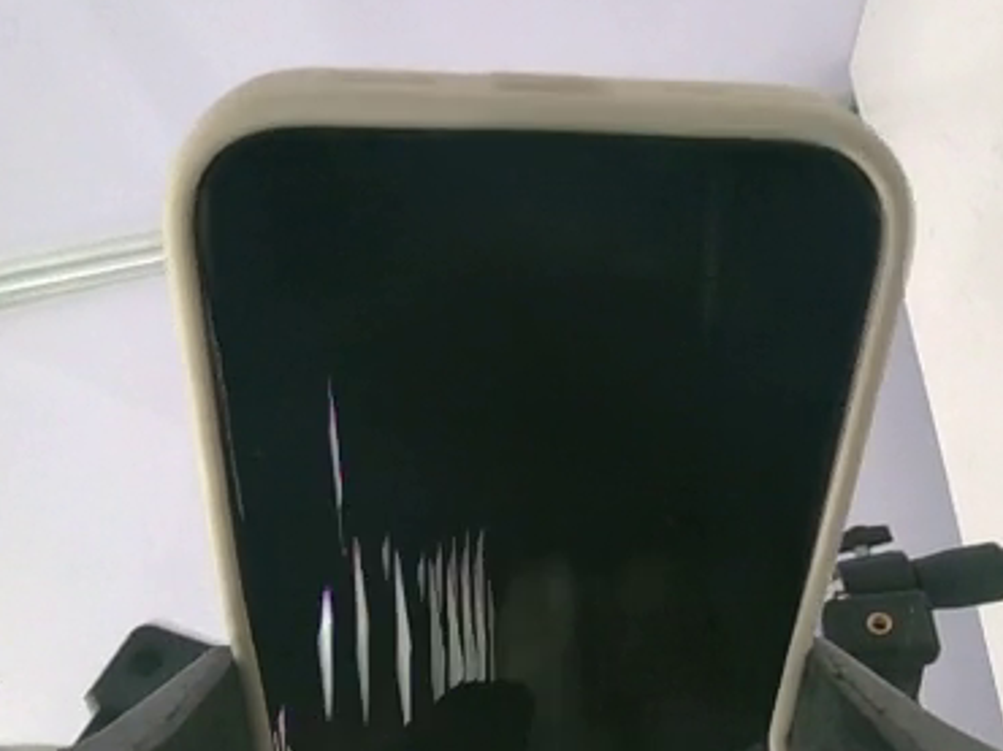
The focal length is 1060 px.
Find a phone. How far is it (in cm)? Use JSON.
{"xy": [538, 340], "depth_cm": 11.0}
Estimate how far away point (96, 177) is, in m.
0.903
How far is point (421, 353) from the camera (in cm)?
11.1
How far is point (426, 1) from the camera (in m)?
0.755
